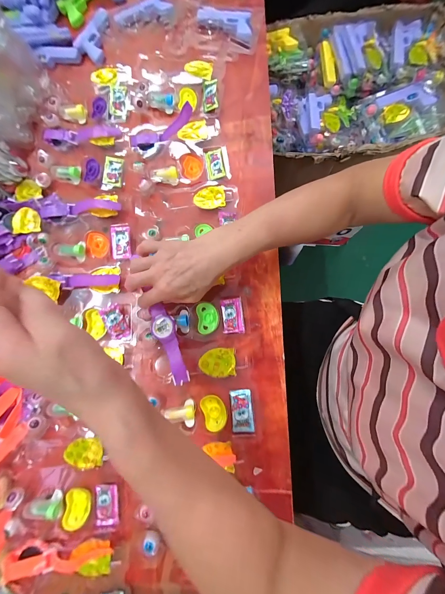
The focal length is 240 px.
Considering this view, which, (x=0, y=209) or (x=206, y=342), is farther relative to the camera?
(x=0, y=209)

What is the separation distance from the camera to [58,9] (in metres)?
0.505

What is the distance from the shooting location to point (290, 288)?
2.787ft

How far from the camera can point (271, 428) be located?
338 millimetres

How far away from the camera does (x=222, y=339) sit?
0.361 metres

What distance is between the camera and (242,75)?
44.8 centimetres

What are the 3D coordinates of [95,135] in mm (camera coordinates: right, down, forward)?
(-230, -292, 429)

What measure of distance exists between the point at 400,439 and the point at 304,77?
2.635 feet

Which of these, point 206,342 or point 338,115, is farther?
point 338,115

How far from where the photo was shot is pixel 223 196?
15.54 inches

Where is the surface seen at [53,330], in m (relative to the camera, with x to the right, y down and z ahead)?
(-0.113, 0.023, 0.159)

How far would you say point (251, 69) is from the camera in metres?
0.454

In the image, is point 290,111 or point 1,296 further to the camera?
point 290,111

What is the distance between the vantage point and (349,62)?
0.537 metres

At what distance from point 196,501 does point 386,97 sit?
32.01 inches

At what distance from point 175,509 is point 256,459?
0.189 metres

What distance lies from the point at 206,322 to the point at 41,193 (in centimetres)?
37.6

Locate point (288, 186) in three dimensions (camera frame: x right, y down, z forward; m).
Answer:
(0.178, -0.296, 0.638)

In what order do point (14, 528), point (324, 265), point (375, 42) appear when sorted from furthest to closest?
point (324, 265) → point (375, 42) → point (14, 528)

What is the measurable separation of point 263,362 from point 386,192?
26.1 cm

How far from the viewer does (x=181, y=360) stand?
1.125 ft

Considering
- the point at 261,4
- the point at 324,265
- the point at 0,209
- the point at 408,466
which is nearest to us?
the point at 408,466

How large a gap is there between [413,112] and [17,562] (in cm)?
106.2
